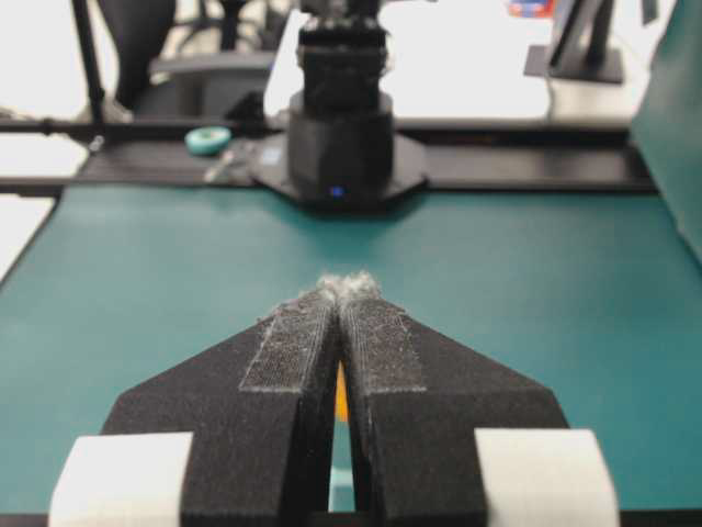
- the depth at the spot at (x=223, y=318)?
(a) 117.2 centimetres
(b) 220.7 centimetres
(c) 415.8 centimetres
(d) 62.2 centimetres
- (d) 62.2 centimetres
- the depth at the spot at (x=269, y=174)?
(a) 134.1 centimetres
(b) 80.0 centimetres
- (b) 80.0 centimetres
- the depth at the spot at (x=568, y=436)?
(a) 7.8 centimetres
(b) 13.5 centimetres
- (a) 7.8 centimetres
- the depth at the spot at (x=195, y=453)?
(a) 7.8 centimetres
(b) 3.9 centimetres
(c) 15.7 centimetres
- (a) 7.8 centimetres
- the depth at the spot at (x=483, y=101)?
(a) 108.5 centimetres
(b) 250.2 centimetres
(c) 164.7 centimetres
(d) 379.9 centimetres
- (a) 108.5 centimetres
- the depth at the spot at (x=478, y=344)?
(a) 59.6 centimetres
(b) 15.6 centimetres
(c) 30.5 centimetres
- (a) 59.6 centimetres
